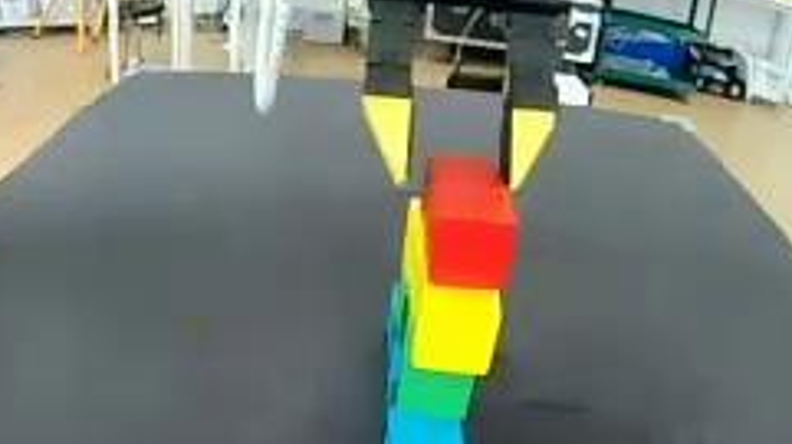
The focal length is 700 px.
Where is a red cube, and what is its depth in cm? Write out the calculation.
Position in the image: (474, 225)
Opposite edges: (425, 222), (517, 222)
Size in the image = 517 - 425 = 92 px
True size ≈ 3.4 cm
Distance = focal length * true size / size in the image = 700 * 3.4 / 92 = 25.9 cm
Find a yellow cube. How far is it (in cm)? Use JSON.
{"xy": [451, 323], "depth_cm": 26.6}
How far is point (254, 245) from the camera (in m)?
0.458
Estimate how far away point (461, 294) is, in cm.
26.4
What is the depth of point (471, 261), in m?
0.261
